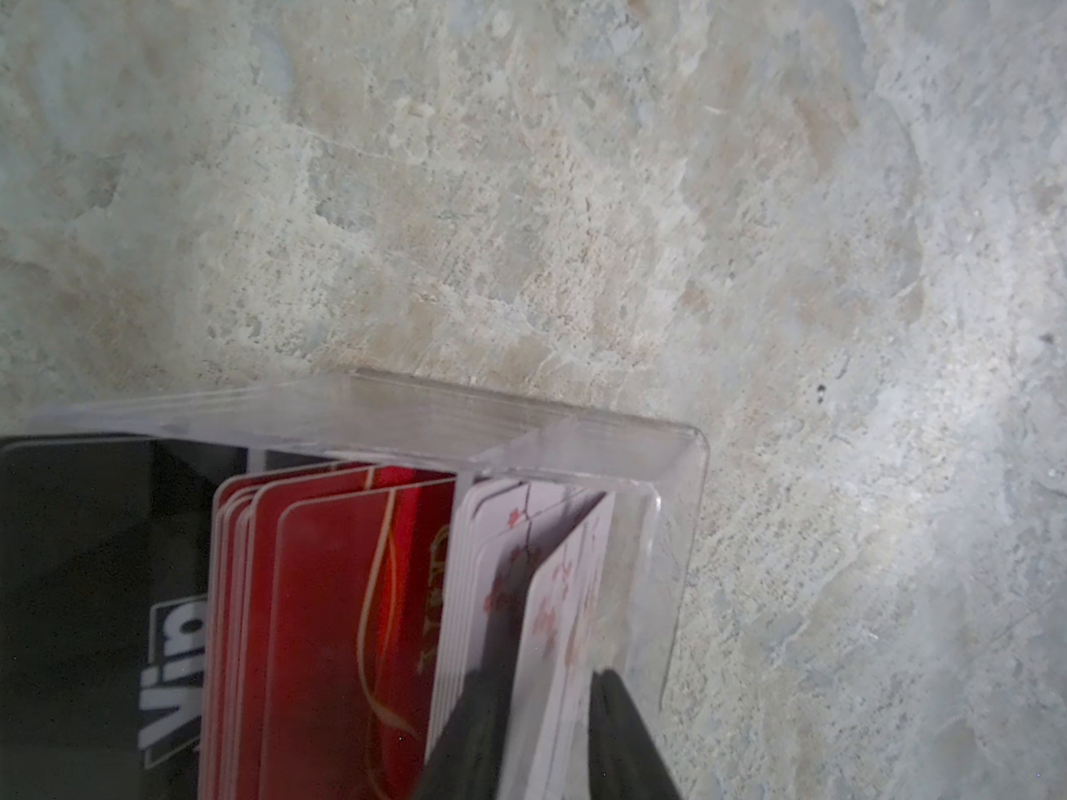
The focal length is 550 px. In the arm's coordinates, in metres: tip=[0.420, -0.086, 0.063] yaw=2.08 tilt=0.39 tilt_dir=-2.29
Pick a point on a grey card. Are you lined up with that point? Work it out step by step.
Grey card: pixel (55, 587)
Where the gripper would land: (534, 702)
Gap right in the picture ≈ -0.071 m
Gap up in the picture ≈ 0.024 m
Picture right, in the arm's axes = (cos(yaw), sin(yaw)) = (cos(2.08), sin(2.08)) = (-0.487, 0.873)
Picture up, in the arm's axes = (-sin(yaw), cos(yaw)) = (-0.873, -0.487)
Move = gap right * picture right + gap up * picture up = -0.071 * (-0.487, 0.873) + 0.024 * (-0.873, -0.487) = (0.014, -0.074) m
Goal = tip + move = (0.420, -0.086) + (0.014, -0.074) = (0.434, -0.160) m
Length of the move = sqrt(0.014^2 + (-0.074)^2) = 0.075 m
Lined up (within 0.02 m)? 0.075 >= 0.02, so no
